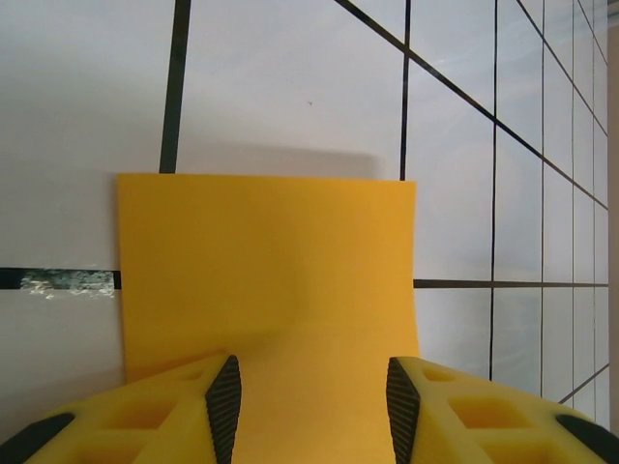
further back: the spot at (426, 199) or the spot at (354, 418) - the spot at (426, 199)
the sheet seen at (266, 262) camera distance - 4.1 in
estimated 3D distance, the spot at (617, 130) to the sheet seen at (266, 262) - 25.4 in
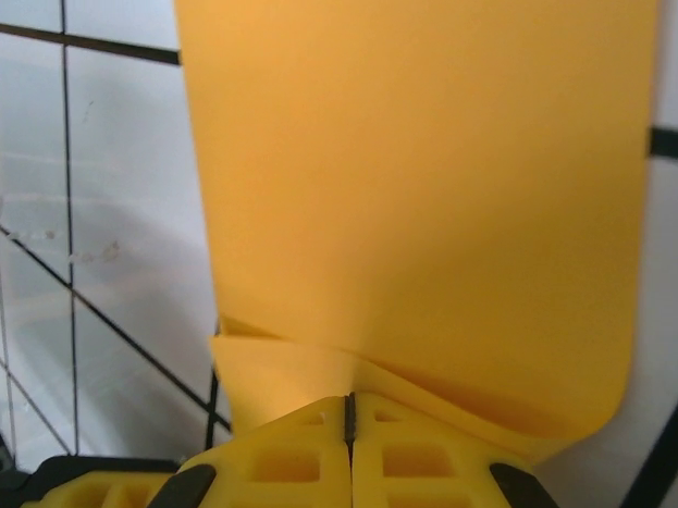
further back: the paper seen at (429, 181) or the spot at (53, 290) - the spot at (53, 290)
the spot at (318, 316) camera distance - 3.8 in
estimated 3D distance, the spot at (513, 225) to the spot at (33, 218) - 8.6 in
